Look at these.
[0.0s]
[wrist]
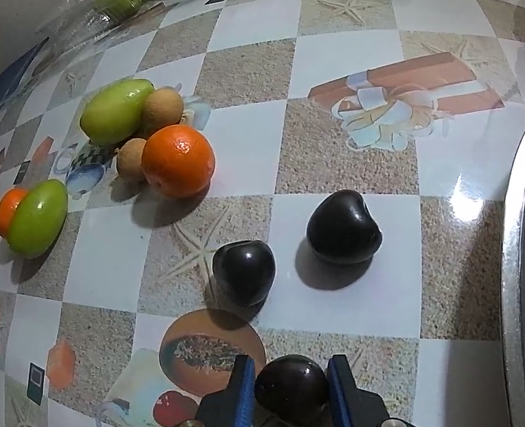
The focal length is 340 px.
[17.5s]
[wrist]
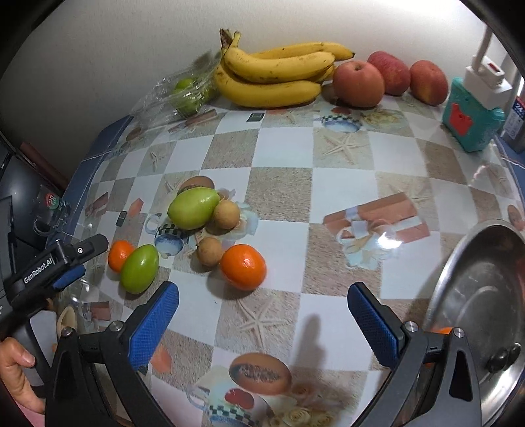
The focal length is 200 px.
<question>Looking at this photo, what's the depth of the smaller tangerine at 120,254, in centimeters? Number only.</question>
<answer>18.5</answer>
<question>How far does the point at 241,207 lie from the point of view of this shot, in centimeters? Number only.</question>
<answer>20.3</answer>
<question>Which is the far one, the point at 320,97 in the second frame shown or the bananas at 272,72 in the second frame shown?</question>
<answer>point at 320,97 in the second frame shown</answer>
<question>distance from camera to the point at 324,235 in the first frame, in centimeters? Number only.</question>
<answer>12.7</answer>
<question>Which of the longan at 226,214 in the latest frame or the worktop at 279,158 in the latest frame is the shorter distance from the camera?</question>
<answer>longan</answer>
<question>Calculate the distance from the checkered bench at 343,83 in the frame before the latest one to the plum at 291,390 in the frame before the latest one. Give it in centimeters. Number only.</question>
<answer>15.9</answer>
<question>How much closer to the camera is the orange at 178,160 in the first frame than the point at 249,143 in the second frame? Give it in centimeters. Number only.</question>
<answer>8.2</answer>
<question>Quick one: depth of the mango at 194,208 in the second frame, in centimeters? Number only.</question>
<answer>18.1</answer>
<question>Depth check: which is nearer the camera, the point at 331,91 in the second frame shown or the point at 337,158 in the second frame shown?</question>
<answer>point at 337,158 in the second frame shown</answer>
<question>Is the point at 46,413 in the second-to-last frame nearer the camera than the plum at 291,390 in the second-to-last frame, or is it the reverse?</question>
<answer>plum at 291,390 in the second-to-last frame</answer>
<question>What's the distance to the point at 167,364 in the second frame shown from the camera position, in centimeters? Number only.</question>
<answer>15.4</answer>
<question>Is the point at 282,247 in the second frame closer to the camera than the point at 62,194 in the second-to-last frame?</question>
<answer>Yep</answer>
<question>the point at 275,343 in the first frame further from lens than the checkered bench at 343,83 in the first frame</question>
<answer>Nope</answer>
